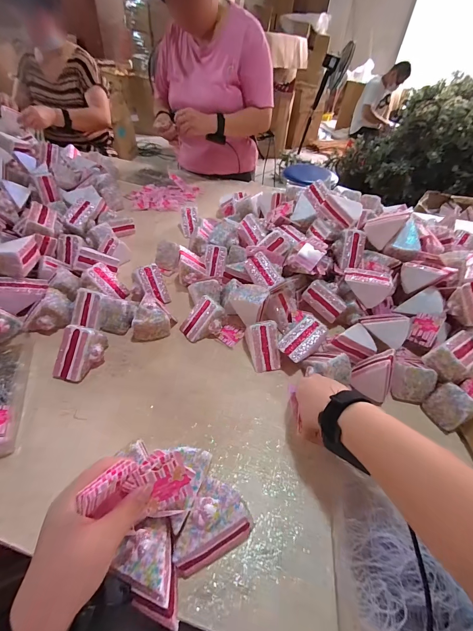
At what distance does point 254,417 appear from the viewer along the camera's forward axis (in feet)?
1.543

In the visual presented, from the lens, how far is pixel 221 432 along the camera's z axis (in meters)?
0.451

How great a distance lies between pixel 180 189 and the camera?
1060 millimetres

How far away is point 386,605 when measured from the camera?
0.990 ft

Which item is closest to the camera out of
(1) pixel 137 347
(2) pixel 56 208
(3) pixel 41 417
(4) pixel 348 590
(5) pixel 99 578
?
(5) pixel 99 578

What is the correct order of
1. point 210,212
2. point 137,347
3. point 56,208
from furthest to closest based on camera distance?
point 210,212, point 56,208, point 137,347

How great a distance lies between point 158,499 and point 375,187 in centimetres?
274.6

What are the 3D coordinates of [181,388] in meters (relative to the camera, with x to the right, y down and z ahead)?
(-0.096, 0.127, 0.501)

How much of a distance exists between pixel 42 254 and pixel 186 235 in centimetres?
36.6

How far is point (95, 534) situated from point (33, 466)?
242 mm

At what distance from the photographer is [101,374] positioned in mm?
500

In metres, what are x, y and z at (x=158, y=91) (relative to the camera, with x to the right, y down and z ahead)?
(-0.303, -0.868, 1.113)

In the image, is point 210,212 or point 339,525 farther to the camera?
point 210,212

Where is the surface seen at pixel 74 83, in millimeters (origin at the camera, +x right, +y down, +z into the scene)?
(-715, -1028, 1273)

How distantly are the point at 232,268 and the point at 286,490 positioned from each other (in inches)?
17.00

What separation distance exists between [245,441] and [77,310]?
39.1 cm

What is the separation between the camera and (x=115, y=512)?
9.42 inches

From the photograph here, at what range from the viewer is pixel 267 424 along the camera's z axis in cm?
46.2

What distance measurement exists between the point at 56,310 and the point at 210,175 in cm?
89.6

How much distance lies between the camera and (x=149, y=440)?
430 millimetres

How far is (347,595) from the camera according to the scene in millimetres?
321

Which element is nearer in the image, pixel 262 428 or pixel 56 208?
pixel 262 428

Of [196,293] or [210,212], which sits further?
[210,212]
